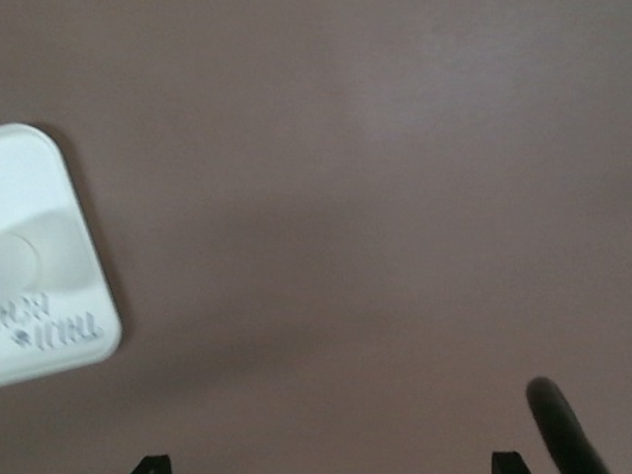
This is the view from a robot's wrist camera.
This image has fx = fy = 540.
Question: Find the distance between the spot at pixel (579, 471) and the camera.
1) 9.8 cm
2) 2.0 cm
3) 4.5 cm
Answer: 1) 9.8 cm

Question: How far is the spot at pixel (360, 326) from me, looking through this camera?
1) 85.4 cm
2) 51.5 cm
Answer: 2) 51.5 cm

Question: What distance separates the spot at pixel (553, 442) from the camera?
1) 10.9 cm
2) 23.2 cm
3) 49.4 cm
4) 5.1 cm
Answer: 1) 10.9 cm

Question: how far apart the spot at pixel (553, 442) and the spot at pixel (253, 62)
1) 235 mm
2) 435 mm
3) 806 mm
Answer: 2) 435 mm

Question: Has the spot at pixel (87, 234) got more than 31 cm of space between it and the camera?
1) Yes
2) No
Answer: 1) Yes

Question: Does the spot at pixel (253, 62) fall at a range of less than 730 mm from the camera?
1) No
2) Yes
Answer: 2) Yes

